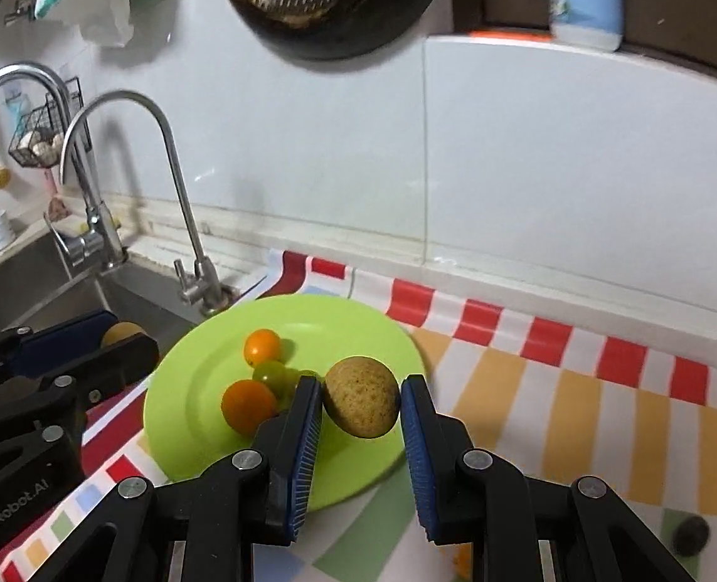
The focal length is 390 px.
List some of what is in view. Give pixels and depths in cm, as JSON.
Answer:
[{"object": "green plate", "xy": [180, 416], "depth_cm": 26.2}]

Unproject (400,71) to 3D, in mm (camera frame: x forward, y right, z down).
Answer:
(277, 34, -178)

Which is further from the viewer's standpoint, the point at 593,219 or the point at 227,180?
the point at 227,180

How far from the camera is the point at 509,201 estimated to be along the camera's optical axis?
294mm

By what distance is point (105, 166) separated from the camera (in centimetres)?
59.3

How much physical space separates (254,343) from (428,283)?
167 mm

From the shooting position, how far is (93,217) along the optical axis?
0.488 m

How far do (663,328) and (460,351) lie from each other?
0.615 ft

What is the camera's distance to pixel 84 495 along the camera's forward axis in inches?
8.13

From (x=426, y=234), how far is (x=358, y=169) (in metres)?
0.089

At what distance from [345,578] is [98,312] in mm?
191

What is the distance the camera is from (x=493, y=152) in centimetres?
27.8

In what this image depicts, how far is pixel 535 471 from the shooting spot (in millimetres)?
218

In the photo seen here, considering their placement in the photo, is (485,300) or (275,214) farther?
(275,214)

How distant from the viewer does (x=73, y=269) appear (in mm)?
549

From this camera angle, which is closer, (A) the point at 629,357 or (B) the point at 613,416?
(B) the point at 613,416

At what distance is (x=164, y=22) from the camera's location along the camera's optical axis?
1.153ft

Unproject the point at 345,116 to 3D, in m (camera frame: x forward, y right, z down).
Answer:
(0.325, -0.012, -0.157)
